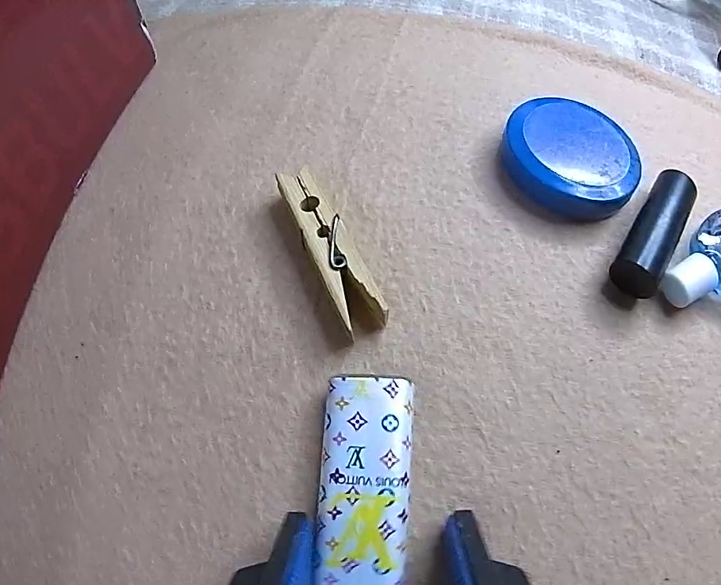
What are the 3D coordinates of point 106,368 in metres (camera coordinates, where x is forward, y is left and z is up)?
(0.142, 0.082, -0.021)

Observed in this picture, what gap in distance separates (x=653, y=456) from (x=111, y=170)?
0.219m

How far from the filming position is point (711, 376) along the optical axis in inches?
5.03

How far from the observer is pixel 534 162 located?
14.8cm

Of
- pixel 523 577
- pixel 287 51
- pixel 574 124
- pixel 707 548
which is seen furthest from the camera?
pixel 287 51

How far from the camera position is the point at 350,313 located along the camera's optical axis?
14.2cm

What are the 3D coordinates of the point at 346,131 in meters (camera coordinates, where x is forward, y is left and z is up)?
(0.175, 0.005, 0.060)

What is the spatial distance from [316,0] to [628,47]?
157 millimetres

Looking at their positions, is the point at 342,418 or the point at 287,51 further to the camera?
the point at 287,51

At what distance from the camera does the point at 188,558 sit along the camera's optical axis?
0.116 meters

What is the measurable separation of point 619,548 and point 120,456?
150 mm

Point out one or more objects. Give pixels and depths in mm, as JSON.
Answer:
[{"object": "black cylinder", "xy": [653, 235], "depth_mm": 135}, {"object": "wooden clothespin", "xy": [332, 254], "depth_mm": 138}, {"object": "patterned white lighter", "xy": [368, 453], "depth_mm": 116}, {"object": "blue round tin", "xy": [574, 159], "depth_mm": 148}]

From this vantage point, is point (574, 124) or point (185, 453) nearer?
point (185, 453)

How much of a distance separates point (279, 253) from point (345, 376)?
1.80 inches

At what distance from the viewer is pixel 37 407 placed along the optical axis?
0.452 feet

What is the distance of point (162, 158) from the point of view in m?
0.177

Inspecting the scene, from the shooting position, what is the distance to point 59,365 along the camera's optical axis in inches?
5.65

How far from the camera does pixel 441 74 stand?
187mm
